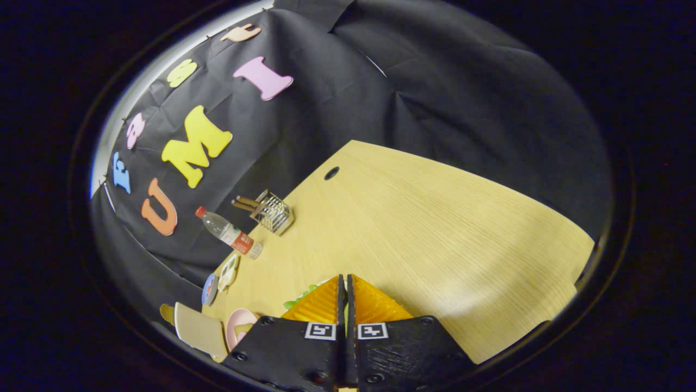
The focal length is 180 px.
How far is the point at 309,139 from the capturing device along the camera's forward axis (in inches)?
28.54

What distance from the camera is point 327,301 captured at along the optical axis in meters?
0.093

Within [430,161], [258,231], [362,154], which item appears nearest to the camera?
[430,161]

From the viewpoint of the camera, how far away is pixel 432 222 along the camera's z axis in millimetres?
198

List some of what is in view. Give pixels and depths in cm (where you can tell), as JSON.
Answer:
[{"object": "worktop", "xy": [435, 239], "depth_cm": 17.9}, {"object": "tan board", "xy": [198, 329]}, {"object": "wire basket", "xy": [273, 211]}, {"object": "lying-over water bottle", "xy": [229, 233]}, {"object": "leafy greens", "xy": [290, 305]}]

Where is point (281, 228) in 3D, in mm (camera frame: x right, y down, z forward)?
(-189, 91, 428)

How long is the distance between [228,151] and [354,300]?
83.3 centimetres

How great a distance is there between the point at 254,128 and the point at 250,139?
5.8 centimetres

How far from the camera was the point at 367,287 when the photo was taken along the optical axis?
116 mm

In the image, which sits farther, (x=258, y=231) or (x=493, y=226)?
(x=258, y=231)

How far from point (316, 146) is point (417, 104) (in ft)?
1.647

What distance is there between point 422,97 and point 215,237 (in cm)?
126.8

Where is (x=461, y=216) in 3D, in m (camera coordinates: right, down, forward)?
(0.126, 0.024, 0.175)

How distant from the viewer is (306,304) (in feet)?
0.286

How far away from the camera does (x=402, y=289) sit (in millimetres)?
161

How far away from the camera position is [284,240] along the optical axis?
1.317ft

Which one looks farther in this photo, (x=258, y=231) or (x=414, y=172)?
(x=258, y=231)

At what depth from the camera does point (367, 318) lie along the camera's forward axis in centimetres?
7.5
